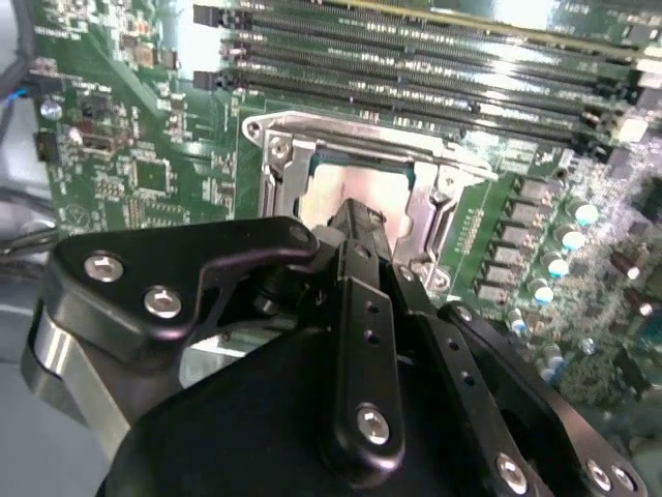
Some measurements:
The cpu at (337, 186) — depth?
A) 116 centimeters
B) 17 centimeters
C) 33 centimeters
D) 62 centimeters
B)
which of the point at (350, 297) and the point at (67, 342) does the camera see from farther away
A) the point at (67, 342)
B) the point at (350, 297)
B)
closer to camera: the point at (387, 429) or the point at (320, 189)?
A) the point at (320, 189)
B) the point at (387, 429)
B)
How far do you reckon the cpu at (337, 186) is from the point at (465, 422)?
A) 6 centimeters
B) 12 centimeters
B)
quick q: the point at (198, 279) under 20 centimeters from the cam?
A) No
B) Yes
B)
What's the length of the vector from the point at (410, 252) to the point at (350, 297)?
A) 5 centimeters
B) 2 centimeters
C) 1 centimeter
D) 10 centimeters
D)
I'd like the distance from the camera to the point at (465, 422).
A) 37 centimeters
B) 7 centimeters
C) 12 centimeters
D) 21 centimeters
B)
